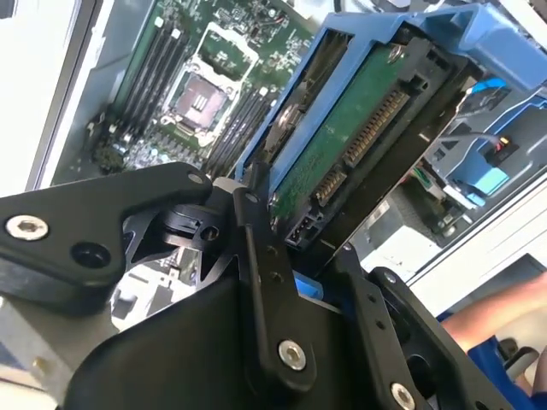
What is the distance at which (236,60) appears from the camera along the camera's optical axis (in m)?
0.403

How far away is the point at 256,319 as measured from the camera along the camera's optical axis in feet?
0.219

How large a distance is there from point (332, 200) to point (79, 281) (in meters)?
0.072

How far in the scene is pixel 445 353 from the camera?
0.288 feet

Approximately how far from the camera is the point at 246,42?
39.0cm

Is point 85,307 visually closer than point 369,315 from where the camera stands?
Yes

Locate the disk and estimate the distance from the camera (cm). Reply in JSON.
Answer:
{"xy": [342, 142], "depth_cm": 10.3}

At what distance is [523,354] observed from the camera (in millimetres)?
1165

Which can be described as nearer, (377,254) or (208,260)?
(208,260)

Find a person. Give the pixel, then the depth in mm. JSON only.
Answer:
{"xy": [491, 324], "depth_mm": 834}

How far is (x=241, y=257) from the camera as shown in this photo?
8.6 cm

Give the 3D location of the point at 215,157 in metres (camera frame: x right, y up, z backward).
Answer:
(-0.081, 0.070, -0.469)

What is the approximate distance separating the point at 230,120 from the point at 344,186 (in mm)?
364

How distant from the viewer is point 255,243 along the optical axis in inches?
3.43

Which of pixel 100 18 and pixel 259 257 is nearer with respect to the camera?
pixel 259 257

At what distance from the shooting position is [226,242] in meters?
0.106

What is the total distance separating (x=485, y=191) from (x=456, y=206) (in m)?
0.038

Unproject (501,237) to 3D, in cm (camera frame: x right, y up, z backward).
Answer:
(39.7, -5.2, -58.4)

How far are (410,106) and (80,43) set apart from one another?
27.0cm
